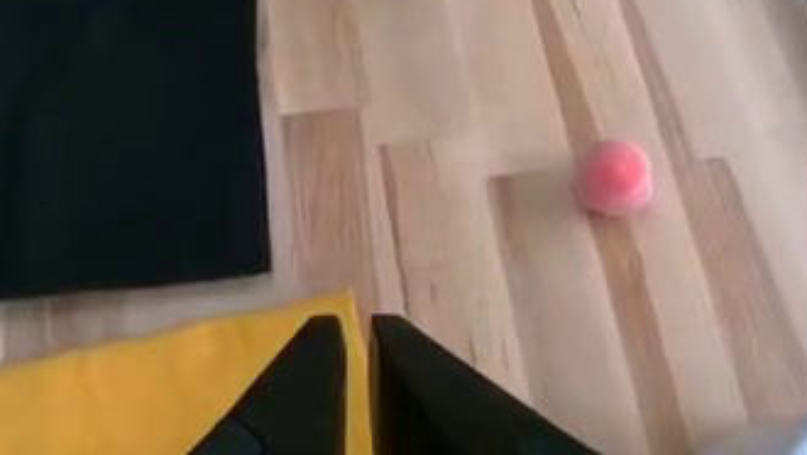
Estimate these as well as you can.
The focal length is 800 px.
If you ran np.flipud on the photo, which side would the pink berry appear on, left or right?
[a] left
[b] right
[b] right
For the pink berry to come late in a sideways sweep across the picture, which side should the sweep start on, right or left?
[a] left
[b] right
[a] left
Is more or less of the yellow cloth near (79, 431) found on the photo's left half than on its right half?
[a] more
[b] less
[a] more
